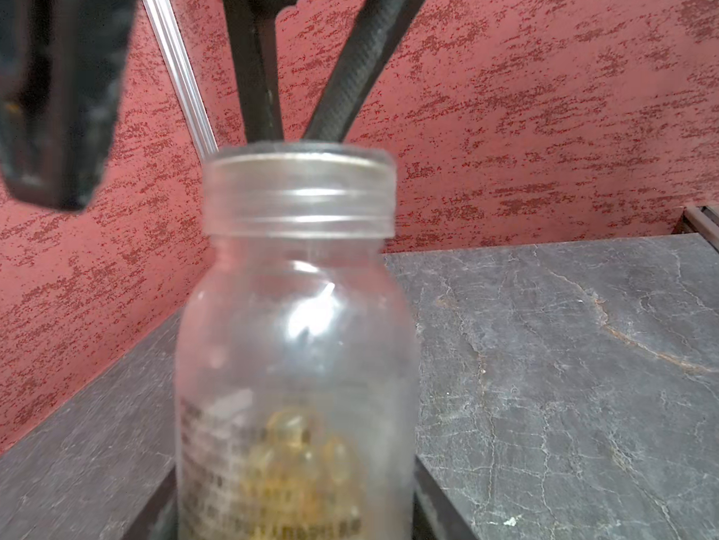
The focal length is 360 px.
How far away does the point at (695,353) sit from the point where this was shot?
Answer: The camera is 33 centimetres from the point at (695,353).
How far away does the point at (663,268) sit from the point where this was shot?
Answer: The camera is 44 centimetres from the point at (663,268).
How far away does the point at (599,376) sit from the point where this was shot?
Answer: The camera is 33 centimetres from the point at (599,376).
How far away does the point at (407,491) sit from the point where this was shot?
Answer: The camera is 7 centimetres from the point at (407,491).
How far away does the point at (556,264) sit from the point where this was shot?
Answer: The camera is 49 centimetres from the point at (556,264).
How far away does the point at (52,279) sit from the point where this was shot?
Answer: The camera is 43 centimetres from the point at (52,279).
